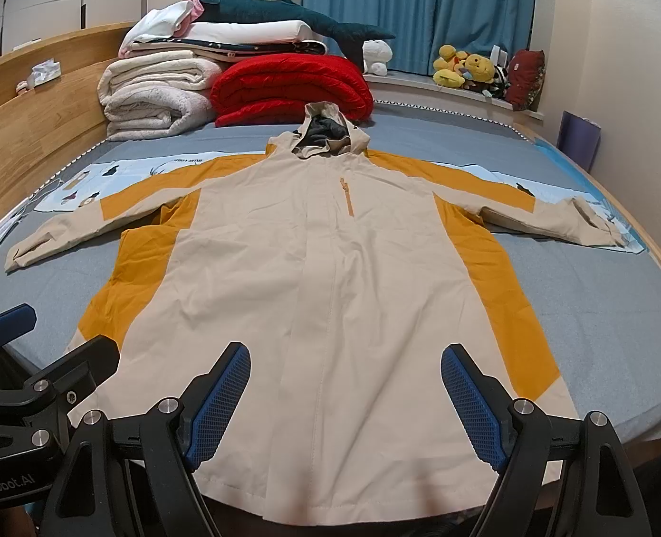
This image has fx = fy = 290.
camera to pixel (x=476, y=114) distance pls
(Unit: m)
1.213 m
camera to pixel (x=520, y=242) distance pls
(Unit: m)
0.474 m
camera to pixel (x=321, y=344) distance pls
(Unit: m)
0.323 m
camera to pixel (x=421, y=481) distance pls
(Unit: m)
0.210 m
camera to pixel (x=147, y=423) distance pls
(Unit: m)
0.065 m
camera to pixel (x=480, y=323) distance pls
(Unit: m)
0.346 m
